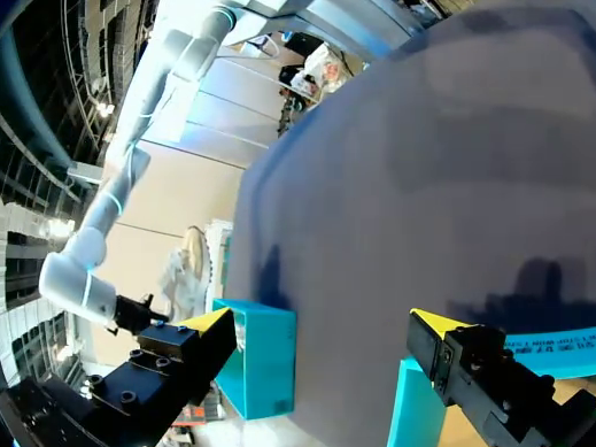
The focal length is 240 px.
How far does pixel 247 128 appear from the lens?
2610 mm

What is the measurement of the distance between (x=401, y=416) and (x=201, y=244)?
0.556 meters

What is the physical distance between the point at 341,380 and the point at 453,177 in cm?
43.7

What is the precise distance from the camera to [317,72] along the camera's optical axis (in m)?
2.215

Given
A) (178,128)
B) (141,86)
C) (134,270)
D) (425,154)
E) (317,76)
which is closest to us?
(425,154)

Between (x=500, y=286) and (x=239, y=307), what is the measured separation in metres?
0.579

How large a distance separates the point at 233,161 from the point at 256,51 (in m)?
1.636

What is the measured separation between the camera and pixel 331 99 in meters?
0.668

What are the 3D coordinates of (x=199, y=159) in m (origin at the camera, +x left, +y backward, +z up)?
(0.997, -2.232, 0.633)

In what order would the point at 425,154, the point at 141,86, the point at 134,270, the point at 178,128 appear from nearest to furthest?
the point at 425,154, the point at 141,86, the point at 178,128, the point at 134,270

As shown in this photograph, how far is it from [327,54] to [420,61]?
2.067 meters

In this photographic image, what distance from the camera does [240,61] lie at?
8.213ft

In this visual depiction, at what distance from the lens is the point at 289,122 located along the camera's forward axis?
2.776 meters

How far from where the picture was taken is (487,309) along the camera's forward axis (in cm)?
23.1

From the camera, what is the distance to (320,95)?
7.566 ft

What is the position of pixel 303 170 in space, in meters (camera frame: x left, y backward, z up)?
(-0.016, -0.714, 0.157)

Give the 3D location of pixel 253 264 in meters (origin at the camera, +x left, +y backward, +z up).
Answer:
(0.170, -0.897, -0.155)

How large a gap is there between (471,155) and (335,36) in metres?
0.777

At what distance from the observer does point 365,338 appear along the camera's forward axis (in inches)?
15.67

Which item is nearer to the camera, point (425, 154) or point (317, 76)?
point (425, 154)

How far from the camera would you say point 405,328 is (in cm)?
33.5

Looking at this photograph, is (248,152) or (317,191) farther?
(248,152)

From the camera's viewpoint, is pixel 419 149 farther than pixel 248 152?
No
